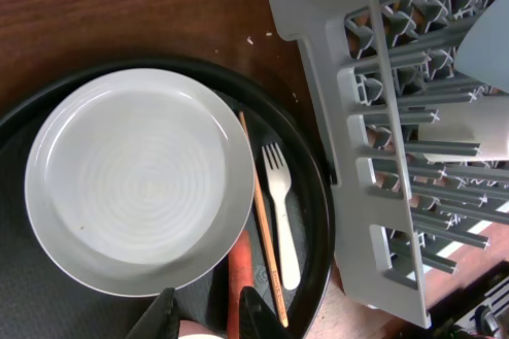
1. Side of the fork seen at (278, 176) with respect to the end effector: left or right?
Looks like right.
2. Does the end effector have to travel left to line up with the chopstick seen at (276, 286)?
no
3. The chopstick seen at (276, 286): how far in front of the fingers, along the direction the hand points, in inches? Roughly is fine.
8 inches forward.
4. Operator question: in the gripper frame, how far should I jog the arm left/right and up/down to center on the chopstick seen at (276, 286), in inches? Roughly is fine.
Move 3 inches right and 7 inches down.
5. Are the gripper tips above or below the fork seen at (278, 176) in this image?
The gripper tips appear below the fork seen at (278, 176) in the image.
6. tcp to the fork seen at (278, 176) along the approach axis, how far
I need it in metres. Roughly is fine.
Estimated 0.23 metres.
